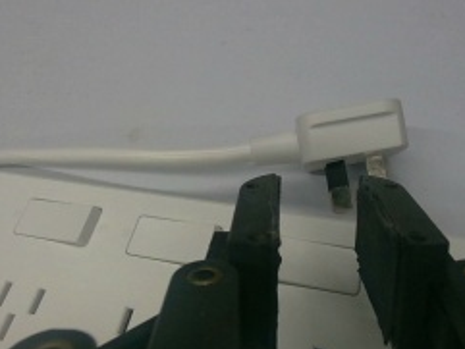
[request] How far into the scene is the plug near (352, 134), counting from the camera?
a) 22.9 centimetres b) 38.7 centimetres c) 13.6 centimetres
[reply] c) 13.6 centimetres
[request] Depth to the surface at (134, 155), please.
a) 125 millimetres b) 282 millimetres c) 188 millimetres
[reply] c) 188 millimetres
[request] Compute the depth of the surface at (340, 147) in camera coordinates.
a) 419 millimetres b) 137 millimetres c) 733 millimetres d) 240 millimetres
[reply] b) 137 millimetres
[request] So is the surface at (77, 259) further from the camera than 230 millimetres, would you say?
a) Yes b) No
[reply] b) No
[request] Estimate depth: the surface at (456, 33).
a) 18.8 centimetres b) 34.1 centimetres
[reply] a) 18.8 centimetres
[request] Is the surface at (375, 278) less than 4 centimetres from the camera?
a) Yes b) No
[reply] b) No
